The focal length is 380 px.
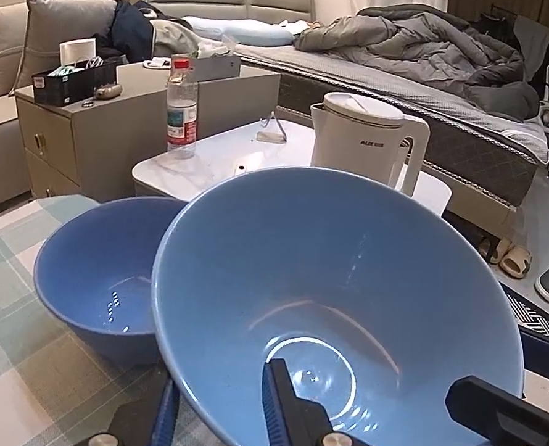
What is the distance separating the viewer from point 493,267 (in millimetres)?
1348

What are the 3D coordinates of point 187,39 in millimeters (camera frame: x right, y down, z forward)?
(-357, -832, 1528)

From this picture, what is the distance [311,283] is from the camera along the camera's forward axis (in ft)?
0.684

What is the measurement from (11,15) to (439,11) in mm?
2326

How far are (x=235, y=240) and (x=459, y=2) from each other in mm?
5199

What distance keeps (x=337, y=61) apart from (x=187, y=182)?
1558mm

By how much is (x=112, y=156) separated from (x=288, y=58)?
1.253 metres

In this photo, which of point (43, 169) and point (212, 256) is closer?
point (212, 256)

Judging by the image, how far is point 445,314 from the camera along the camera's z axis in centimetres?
18.3

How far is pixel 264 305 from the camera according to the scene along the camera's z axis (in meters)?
0.192

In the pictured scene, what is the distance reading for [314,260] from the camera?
0.209 meters

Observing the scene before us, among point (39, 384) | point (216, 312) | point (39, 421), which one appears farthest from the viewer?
point (39, 384)

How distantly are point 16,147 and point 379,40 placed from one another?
6.428ft

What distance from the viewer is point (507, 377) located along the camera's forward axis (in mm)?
135

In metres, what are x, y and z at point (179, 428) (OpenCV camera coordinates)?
(-0.067, 0.150, 0.241)

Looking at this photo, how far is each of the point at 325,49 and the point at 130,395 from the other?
2267mm

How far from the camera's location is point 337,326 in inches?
8.05

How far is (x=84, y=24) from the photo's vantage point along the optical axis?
1280mm

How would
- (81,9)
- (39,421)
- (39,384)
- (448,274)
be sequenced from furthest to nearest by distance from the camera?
(81,9) → (39,384) → (39,421) → (448,274)

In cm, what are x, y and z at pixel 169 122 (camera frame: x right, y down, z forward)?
(-22.4, -22.6, 79.2)

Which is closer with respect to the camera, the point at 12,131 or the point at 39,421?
the point at 39,421

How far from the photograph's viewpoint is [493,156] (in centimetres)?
122.6

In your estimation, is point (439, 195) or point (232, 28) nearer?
point (439, 195)
